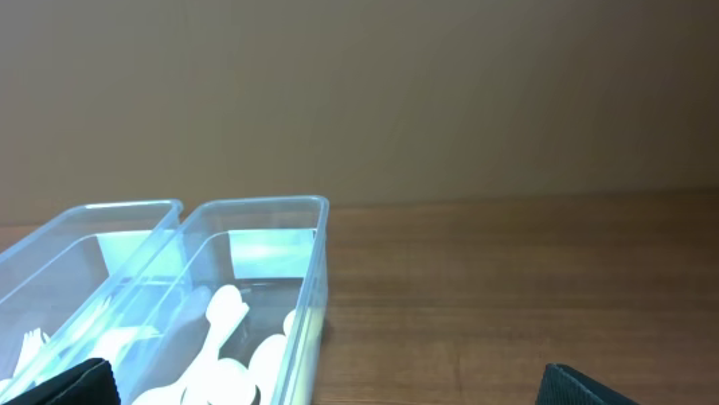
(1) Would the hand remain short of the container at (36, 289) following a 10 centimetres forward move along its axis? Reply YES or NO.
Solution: YES
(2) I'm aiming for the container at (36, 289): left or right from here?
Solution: That's left.
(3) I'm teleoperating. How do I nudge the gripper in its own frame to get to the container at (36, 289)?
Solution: It's 26.8 centimetres to the left, 15.0 centimetres down and 26.2 centimetres forward.
